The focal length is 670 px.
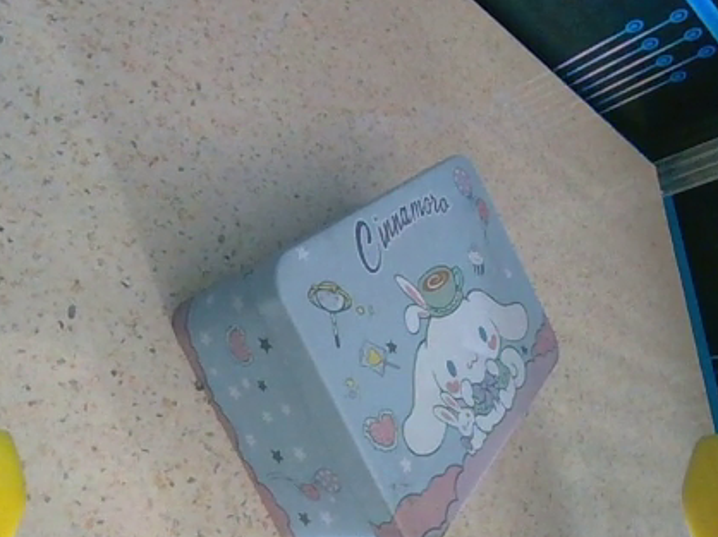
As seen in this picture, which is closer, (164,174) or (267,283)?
(267,283)

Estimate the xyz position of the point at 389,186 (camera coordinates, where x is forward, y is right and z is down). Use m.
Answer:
(0.440, 0.020, -0.055)

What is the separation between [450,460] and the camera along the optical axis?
287 millimetres

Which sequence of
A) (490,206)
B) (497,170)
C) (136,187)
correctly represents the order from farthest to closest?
(497,170)
(490,206)
(136,187)

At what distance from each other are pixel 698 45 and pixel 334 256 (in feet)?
2.087

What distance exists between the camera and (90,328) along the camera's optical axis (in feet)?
0.874

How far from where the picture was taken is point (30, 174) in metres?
0.265

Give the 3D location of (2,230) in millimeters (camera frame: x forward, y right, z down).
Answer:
(251, -137, -14)

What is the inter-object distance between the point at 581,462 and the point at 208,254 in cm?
34.4

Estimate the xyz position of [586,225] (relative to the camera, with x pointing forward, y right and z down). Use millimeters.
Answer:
(657, 222, -43)

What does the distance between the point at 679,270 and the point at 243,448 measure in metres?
0.718

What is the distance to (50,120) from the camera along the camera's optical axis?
0.278m

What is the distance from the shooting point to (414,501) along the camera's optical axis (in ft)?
0.866

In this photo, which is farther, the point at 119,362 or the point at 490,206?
the point at 490,206

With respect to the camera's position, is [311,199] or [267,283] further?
[311,199]

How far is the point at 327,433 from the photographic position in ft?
0.844

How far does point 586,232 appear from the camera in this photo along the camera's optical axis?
0.651m

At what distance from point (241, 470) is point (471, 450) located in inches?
3.99

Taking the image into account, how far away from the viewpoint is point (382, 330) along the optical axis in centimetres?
27.8

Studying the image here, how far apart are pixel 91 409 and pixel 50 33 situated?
16.6cm

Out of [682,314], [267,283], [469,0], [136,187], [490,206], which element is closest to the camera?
[267,283]

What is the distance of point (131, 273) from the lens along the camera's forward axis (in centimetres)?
28.6

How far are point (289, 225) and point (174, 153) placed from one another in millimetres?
75
